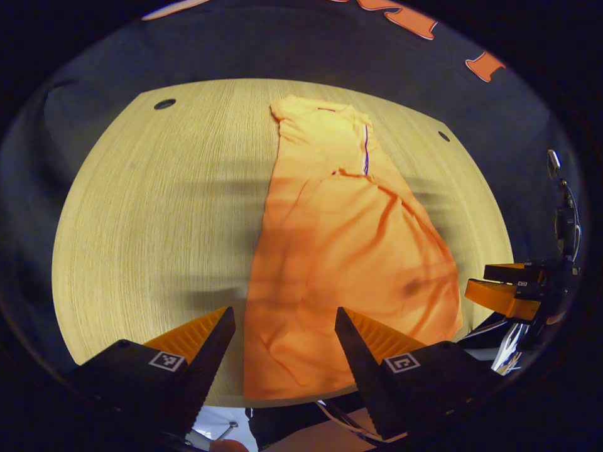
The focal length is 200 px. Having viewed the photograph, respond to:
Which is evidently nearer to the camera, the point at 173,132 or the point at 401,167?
the point at 173,132

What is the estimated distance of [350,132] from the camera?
34.0 centimetres

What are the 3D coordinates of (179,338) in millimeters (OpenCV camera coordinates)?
(-69, 74, 84)

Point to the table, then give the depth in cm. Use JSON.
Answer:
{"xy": [147, 220], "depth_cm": 21.0}

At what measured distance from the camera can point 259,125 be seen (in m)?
0.326

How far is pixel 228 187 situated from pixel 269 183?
2.28 inches

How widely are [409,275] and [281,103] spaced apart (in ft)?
1.447

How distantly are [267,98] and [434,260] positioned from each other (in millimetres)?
501

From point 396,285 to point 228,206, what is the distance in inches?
9.71

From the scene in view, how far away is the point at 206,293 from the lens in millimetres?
194

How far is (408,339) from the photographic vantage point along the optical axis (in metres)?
0.088

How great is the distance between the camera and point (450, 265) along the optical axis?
26.4 centimetres

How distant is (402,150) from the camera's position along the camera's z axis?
1.248 ft

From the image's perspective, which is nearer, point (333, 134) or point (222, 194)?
point (222, 194)

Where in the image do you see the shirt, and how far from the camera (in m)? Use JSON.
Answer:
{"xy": [348, 252], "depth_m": 0.233}

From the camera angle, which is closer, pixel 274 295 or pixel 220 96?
pixel 274 295

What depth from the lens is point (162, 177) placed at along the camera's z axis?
0.791 ft

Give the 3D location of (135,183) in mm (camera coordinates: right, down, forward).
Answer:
(-255, -78, 227)

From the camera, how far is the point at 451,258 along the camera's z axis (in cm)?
27.1
